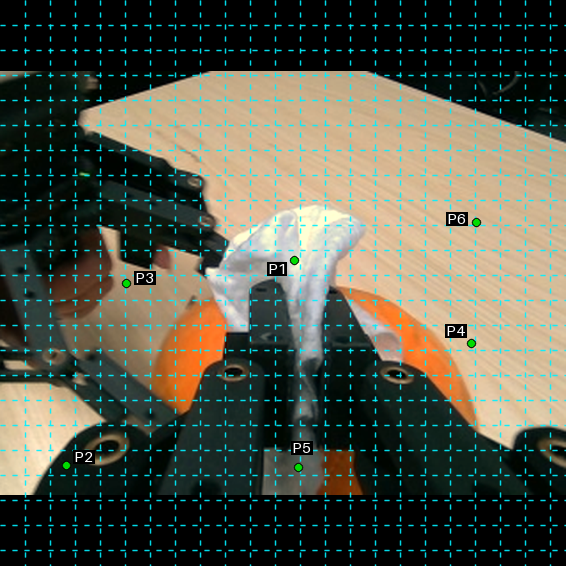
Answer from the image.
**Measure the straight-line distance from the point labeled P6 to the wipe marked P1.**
30.9 cm

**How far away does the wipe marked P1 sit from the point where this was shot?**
9.4 cm

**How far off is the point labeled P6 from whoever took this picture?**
35.0 cm

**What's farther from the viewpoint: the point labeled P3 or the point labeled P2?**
the point labeled P3

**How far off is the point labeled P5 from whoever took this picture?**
8.0 cm

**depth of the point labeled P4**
26.4 cm

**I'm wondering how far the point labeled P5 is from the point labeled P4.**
22.0 cm

